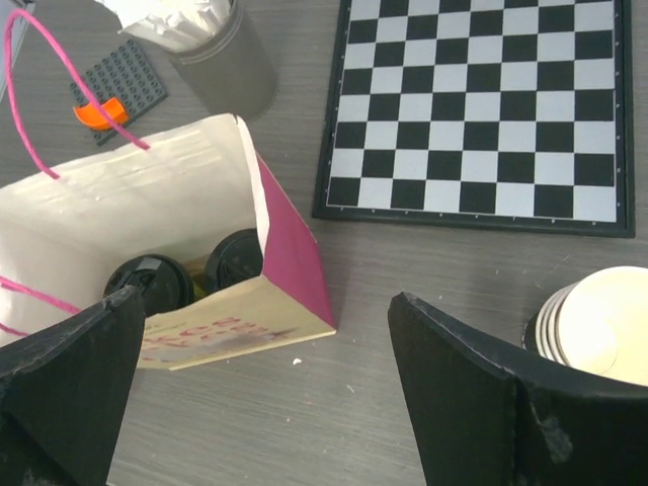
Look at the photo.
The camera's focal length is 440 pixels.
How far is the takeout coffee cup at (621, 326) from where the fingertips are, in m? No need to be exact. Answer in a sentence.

Right now, the takeout coffee cup at (621, 326) is 0.27 metres from the gripper tips.

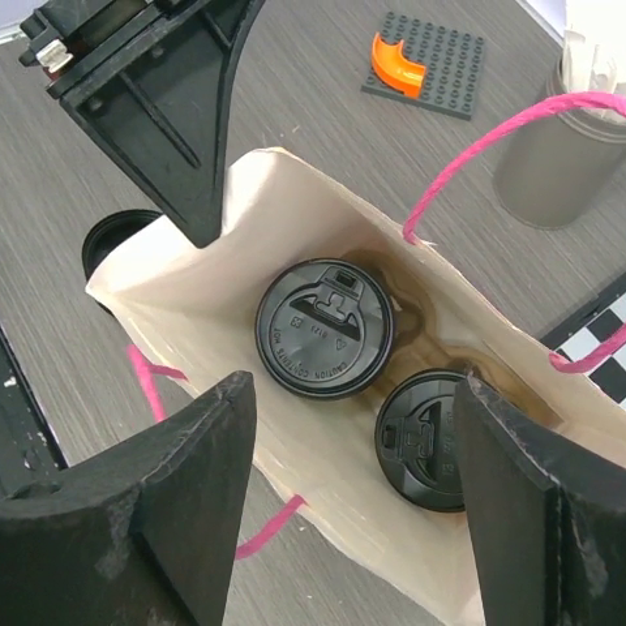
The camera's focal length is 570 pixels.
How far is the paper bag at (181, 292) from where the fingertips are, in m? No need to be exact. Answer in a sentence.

Right now, the paper bag at (181, 292) is 0.16 metres from the gripper tips.

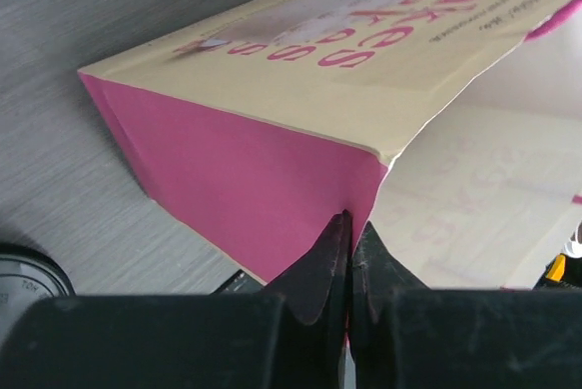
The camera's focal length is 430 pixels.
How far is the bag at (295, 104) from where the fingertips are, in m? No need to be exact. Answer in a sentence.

Right now, the bag at (295, 104) is 0.04 metres from the gripper tips.

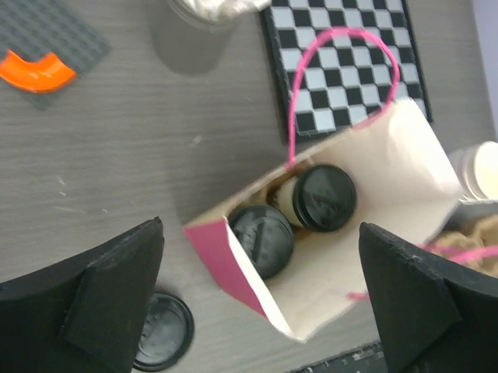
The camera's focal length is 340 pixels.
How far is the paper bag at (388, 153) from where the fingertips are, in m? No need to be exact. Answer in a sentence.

Right now, the paper bag at (388, 153) is 0.26 metres from the gripper tips.

